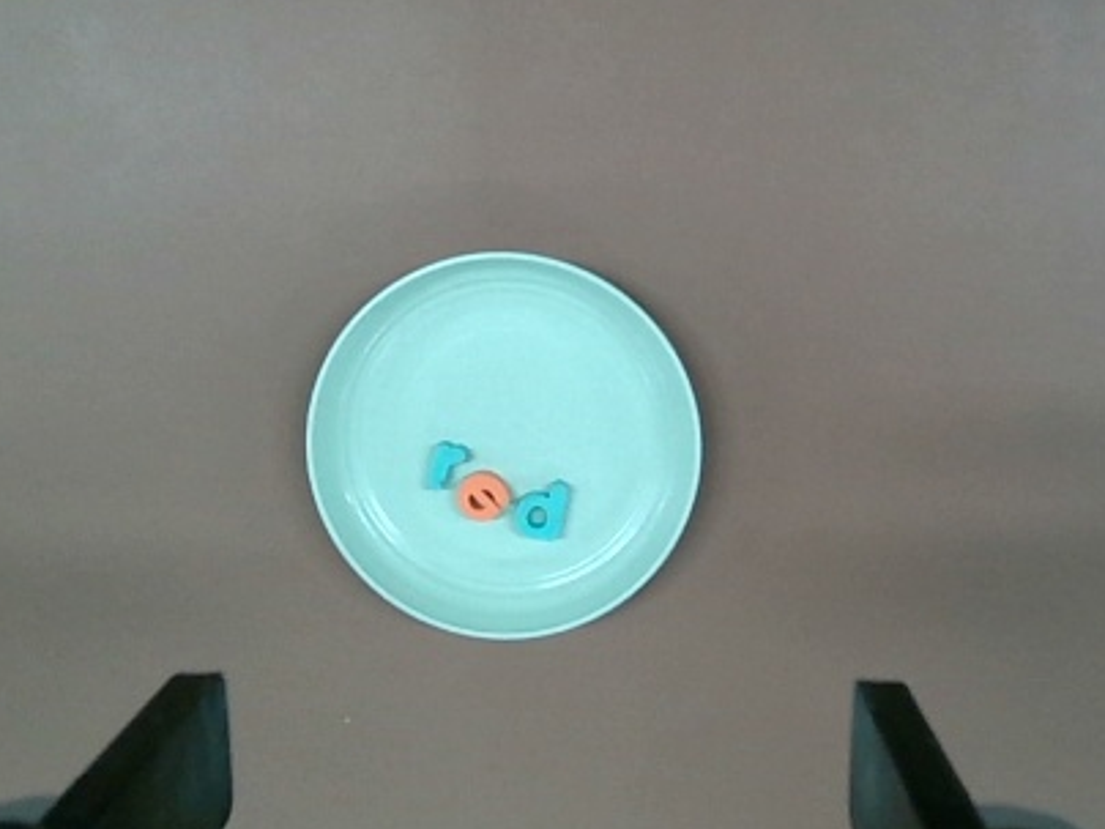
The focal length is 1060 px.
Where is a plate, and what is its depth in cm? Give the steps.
Position in the image: (512, 357)
Edges: (365, 307), (642, 583)
Span in the image = √((642 - 365)² + (583 - 307)²) = 391 px
Actual span ≈ 19.9 cm
Distance = focal length · actual span / span in the image = 1060 · 19.9 / 391 = 53.9 cm
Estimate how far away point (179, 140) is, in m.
0.55
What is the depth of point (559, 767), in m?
0.58
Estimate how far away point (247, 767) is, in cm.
58.2
